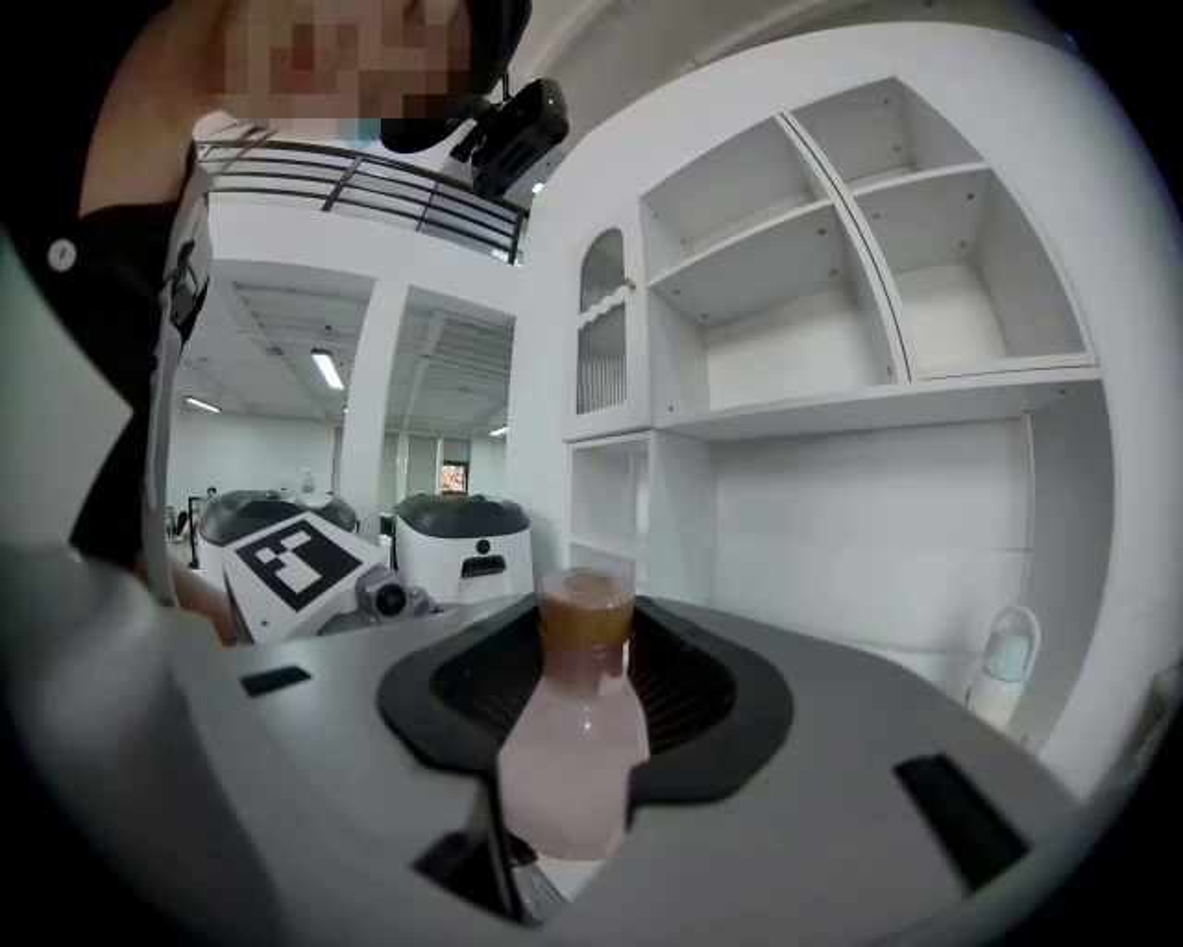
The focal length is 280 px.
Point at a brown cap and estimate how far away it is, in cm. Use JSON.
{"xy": [585, 607], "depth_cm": 8.4}
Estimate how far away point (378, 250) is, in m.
1.23
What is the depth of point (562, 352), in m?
1.27
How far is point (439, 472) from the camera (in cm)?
498.9
